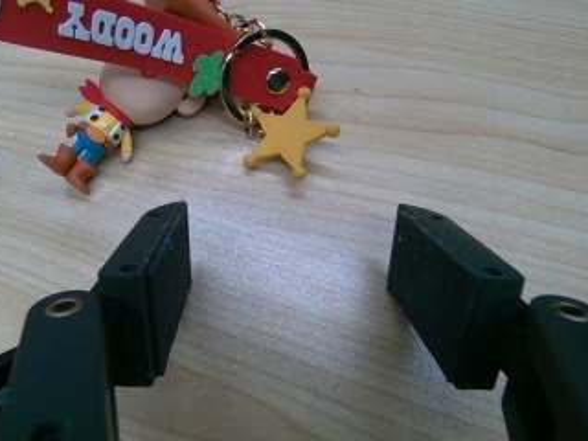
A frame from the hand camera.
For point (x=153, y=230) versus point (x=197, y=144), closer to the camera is point (x=153, y=230).
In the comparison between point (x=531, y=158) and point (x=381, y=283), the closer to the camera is point (x=381, y=283).
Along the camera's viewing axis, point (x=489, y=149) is 0.138 meters out.
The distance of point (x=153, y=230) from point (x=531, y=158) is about 0.124 meters.
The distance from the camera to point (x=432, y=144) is 0.137 meters.
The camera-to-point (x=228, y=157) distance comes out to 0.127 meters.
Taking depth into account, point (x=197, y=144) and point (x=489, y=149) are 0.097 meters apart.
